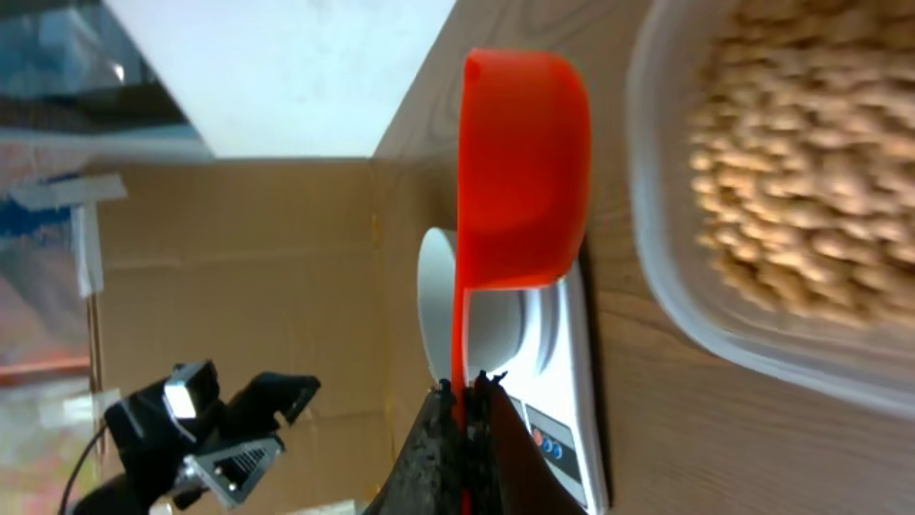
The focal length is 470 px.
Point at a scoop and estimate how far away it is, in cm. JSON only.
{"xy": [525, 120], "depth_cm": 10.0}
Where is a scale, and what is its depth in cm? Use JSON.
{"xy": [545, 359], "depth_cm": 31.7}
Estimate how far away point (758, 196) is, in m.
0.132
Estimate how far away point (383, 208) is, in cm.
101.7
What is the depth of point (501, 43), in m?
0.411
